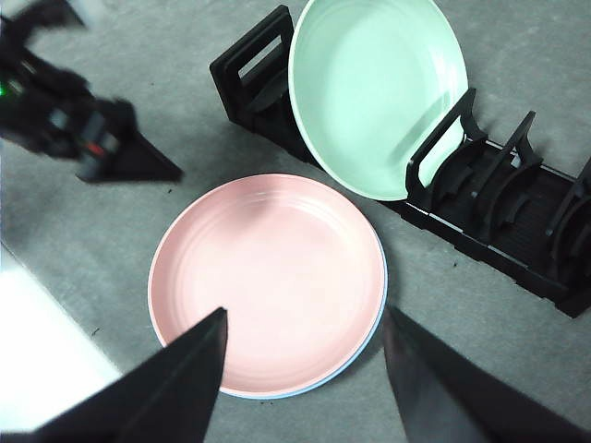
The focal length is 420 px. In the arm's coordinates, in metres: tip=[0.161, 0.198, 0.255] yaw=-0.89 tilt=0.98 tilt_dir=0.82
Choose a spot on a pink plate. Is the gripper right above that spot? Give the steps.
Pink plate: at (269, 281)
Going straight down, the gripper lands at: (360, 432)
Gap right in the image ≈ -0.074 m
Gap up in the image ≈ 0.122 m
Image right, in the arm's axes = (cos(yaw), sin(yaw)) = (cos(-0.89), sin(-0.89)) = (0.629, -0.777)
Image up, in the arm's axes = (-sin(yaw), cos(yaw)) = (0.777, 0.629)
Move = gap right * image right + gap up * image up = -0.074 * (0.629, -0.777) + 0.122 * (0.777, 0.629) = (0.048, 0.134) m
Goal = tip + move = (0.161, 0.198) + (0.048, 0.134) = (0.209, 0.332) m
Distance to move = sqrt(0.048^2 + 0.134^2) = 0.142 m
Lined up (within 0.02 m)? 0.142 >= 0.02, so no
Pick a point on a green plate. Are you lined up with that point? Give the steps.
Green plate: at (374, 88)
Going straight down, the gripper lands at: (360, 432)
Gap right in the image ≈ 0.038 m
Gap up in the image ≈ 0.277 m
Image right, in the arm's axes = (cos(yaw), sin(yaw)) = (cos(-0.89), sin(-0.89)) = (0.629, -0.777)
Image up, in the arm's axes = (-sin(yaw), cos(yaw)) = (0.777, 0.629)
Move = gap right * image right + gap up * image up = 0.038 * (0.629, -0.777) + 0.277 * (0.777, 0.629) = (0.239, 0.145) m
Goal = tip + move = (0.161, 0.198) + (0.239, 0.145) = (0.400, 0.343) m
Distance to move = sqrt(0.239^2 + 0.145^2) = 0.280 m
Lined up (within 0.02 m)? 0.280 >= 0.02, so no
